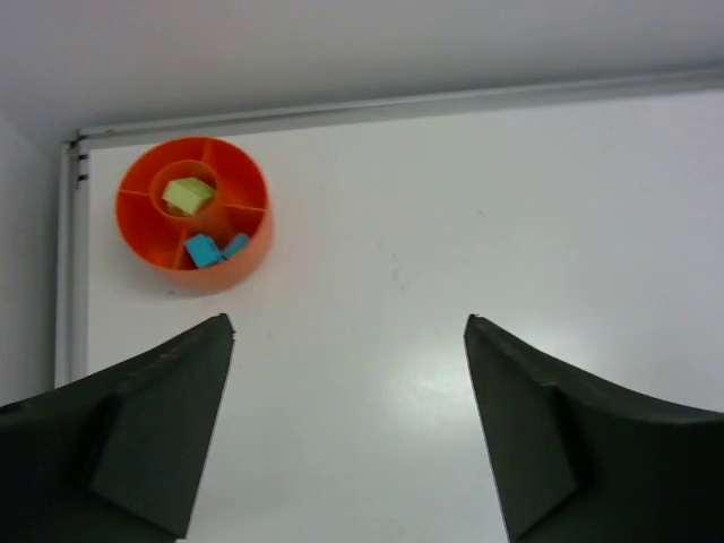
Question: Would a rule saying the gripper must be to the left of the lime green brick at <188, 195>, in the camera's view, be satisfied?
Answer: no

Question: If you push the lime green brick at <188, 195> sideways from its right side, as seen from the camera, does it move away from the gripper or toward the gripper?
Answer: away from the gripper

